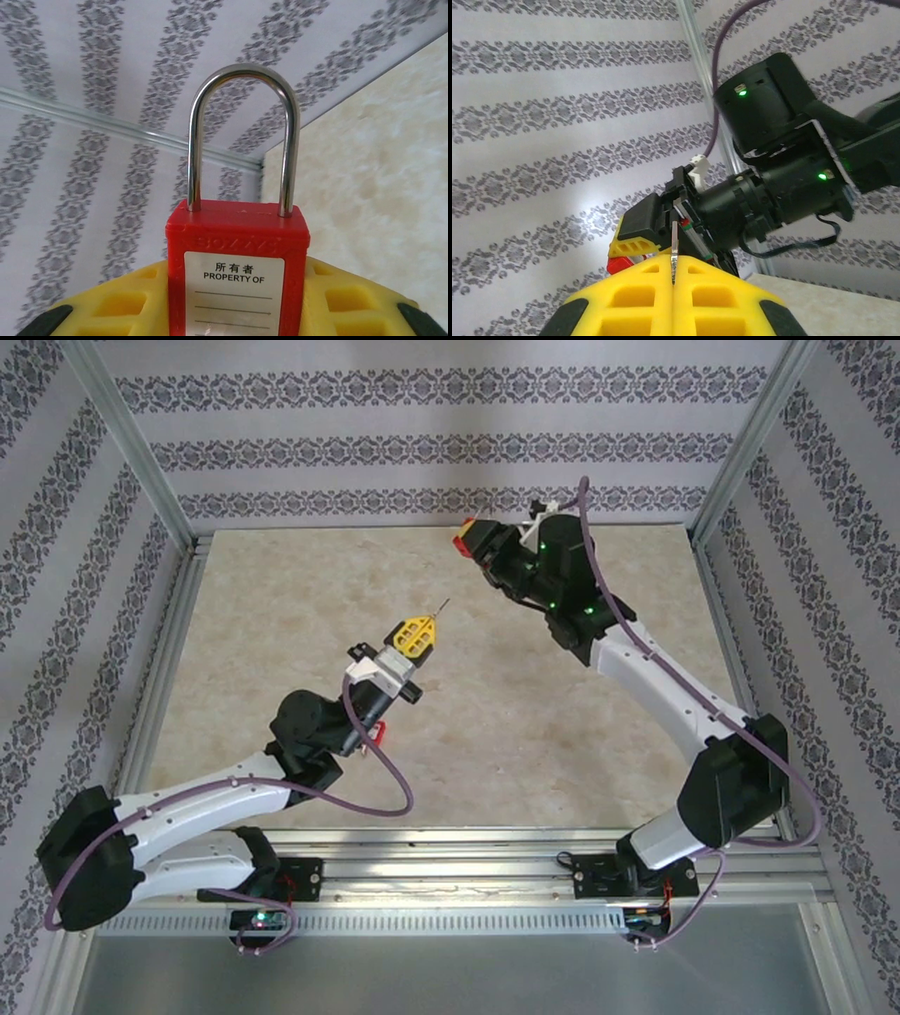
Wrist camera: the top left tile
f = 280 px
### depth from camera for the red padlock seen at (238, 269)
approx. 7.5 centimetres

### depth from camera for pixel (398, 260)
approx. 37.7 centimetres

### depth from camera for pixel (193, 216)
approx. 7.9 centimetres

### depth from camera for pixel (398, 210)
approx. 39.5 centimetres

### depth from camera for pixel (92, 183)
approx. 69.5 centimetres

### depth from camera for pixel (418, 137)
approx. 39.2 centimetres

### Quick one: depth of the steel shackle seen at (194, 140)?
approx. 8.2 centimetres

### Give me the depth of pixel (291, 117).
approx. 7.9 centimetres

